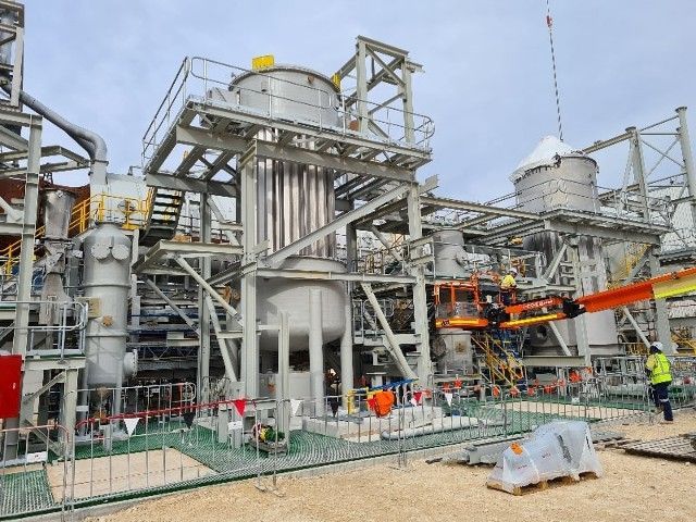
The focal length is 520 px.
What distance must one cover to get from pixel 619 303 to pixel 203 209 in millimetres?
11635

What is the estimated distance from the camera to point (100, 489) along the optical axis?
7969mm

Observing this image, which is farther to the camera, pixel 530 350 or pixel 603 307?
pixel 530 350

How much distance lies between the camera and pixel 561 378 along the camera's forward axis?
19344 millimetres

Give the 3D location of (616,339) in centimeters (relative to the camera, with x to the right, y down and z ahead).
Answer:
(1069, 314, 2058)

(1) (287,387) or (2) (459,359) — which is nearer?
(1) (287,387)

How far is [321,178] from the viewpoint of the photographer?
14.6m

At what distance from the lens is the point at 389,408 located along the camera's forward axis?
1070cm

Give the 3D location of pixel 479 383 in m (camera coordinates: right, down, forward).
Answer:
(4.90, 4.57, 19.30)

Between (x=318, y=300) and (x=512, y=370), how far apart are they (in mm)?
10346

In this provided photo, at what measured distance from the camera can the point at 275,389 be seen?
41.7ft

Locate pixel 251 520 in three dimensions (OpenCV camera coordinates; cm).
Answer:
(-125, 336, 668)

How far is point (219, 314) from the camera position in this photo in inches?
749

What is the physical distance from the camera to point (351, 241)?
58.0 feet

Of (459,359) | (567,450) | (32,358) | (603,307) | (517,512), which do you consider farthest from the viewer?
(459,359)

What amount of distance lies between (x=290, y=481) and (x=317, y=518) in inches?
72.0

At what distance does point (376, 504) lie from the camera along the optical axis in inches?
285

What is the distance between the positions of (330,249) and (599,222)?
1239 centimetres

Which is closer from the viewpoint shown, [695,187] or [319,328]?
[319,328]

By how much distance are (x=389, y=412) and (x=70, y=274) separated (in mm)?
10470

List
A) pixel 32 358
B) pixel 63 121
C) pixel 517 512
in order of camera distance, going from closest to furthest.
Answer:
pixel 517 512 → pixel 32 358 → pixel 63 121

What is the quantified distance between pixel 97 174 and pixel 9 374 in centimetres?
1592

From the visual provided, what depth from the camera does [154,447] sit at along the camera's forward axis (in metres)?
11.3
